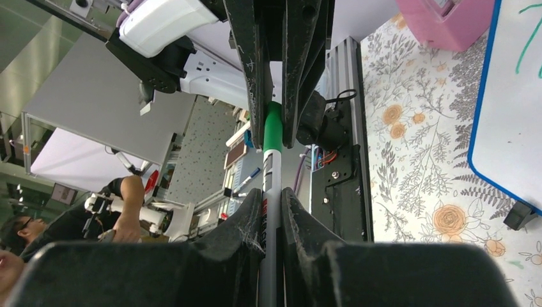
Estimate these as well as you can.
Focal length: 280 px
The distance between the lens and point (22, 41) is 2.858m.
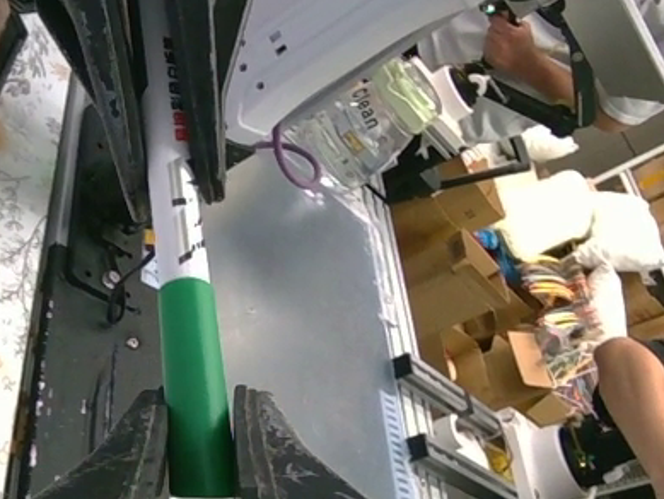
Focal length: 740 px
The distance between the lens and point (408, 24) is 0.488m.
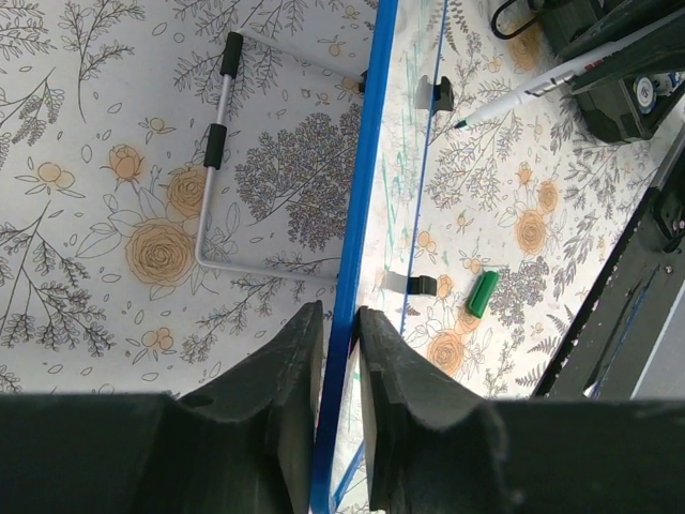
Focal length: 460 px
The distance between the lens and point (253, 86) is 0.302m.
